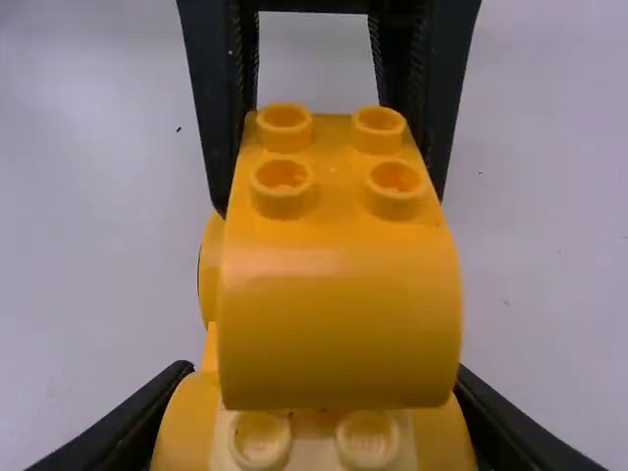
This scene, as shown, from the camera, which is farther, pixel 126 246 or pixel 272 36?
pixel 272 36

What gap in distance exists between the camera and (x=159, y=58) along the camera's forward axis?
22.0 centimetres

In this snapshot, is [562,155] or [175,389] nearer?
[175,389]

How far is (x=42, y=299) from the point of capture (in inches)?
4.75

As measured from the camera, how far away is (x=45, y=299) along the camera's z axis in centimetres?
12.1

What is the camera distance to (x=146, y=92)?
19.7 cm

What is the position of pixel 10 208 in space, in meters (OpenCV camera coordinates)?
(-0.117, -0.012, 0.146)

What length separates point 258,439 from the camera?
61 millimetres

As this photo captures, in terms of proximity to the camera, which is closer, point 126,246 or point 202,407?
point 202,407

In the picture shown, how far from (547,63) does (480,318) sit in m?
0.18

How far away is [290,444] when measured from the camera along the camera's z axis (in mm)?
61

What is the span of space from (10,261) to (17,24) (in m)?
0.21

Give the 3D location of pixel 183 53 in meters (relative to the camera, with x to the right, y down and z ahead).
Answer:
(-0.077, -0.109, 0.223)

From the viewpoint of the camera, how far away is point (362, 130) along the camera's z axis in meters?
0.07

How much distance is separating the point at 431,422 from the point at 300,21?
25.7cm

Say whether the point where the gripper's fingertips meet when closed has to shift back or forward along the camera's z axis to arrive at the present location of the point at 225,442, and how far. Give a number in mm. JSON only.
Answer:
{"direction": "back", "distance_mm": 33}

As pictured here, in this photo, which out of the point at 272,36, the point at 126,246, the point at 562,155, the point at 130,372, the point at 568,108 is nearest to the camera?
the point at 130,372

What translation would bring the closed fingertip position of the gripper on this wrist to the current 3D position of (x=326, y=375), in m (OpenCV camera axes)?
(0.001, -0.016, -0.043)

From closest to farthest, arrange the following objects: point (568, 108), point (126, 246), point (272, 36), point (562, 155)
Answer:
point (126, 246) → point (562, 155) → point (568, 108) → point (272, 36)

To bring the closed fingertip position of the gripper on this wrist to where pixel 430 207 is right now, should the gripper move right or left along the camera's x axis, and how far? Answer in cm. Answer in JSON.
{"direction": "right", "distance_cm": 1.6}

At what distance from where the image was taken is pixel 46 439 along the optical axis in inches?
3.77

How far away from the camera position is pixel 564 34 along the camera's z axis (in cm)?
23.7

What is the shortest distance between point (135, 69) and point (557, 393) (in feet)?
0.79

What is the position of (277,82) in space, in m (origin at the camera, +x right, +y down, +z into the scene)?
(-0.020, -0.083, 0.202)

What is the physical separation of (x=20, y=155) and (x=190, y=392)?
157 mm

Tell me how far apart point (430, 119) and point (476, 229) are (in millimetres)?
80

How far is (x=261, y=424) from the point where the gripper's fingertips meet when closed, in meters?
0.04
